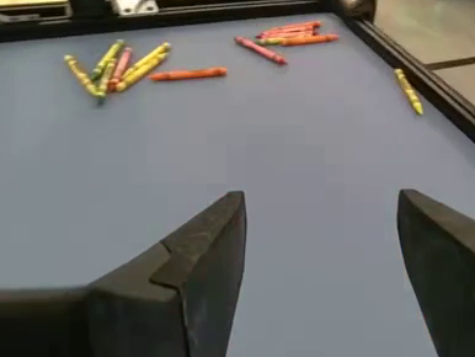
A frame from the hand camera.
[request] If the robot picked up the orange crayon at [171, 75], would it need to carry it left or right to reach the yellow crayon at [406, 88]?
[reply] Right
[request] After the gripper moves 0.19 m in its pointing direction, are the fingertips short of the point level with the yellow crayon at [406, 88]? Answer yes or no.
[reply] Yes
